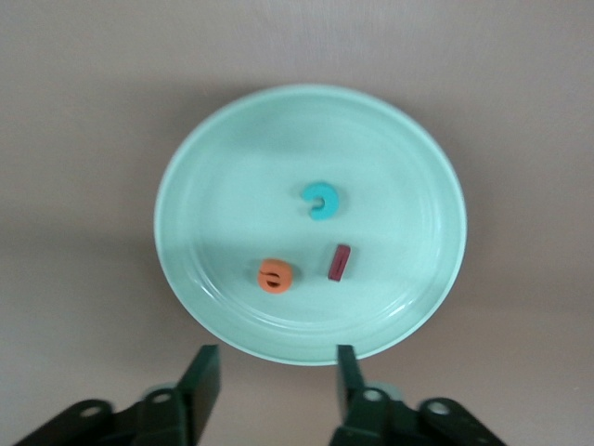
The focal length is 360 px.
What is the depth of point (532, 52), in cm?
20.5
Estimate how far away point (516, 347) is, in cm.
29.3
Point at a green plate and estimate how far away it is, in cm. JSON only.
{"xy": [232, 211], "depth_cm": 24.5}
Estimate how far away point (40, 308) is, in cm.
29.1
